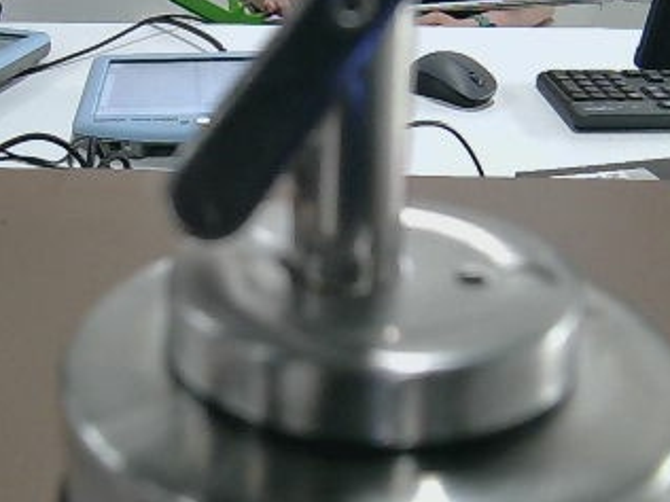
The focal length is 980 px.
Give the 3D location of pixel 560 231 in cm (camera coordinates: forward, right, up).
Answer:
(59.5, 13.2, 1.1)

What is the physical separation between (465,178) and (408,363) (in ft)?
1.706

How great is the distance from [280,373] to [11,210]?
482 mm

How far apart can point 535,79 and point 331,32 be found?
3.327 ft

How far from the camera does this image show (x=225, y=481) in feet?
0.449

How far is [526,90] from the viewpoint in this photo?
1.101 metres

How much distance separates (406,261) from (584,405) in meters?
0.036

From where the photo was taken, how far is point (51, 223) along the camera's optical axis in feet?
1.874

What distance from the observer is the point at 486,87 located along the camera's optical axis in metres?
1.053

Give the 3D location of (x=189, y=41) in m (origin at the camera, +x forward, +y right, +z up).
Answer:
(1.180, -0.176, 0.255)

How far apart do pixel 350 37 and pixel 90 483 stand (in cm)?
7.6

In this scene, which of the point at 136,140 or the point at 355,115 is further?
the point at 136,140

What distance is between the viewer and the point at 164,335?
0.162 metres

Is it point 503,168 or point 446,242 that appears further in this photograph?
point 503,168

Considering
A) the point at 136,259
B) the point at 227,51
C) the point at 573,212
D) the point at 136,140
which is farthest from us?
the point at 227,51

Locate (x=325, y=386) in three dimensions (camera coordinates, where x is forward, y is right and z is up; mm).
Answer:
(139, -1, -19)

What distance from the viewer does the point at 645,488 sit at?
14.8 cm

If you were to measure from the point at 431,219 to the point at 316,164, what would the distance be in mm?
38

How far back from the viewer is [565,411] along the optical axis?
15.7 cm

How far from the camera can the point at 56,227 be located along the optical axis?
22.29 inches

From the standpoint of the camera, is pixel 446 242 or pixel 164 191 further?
pixel 164 191

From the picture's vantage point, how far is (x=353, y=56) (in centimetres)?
13.6

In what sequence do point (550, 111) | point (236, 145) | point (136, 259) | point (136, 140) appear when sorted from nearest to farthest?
point (236, 145), point (136, 259), point (136, 140), point (550, 111)
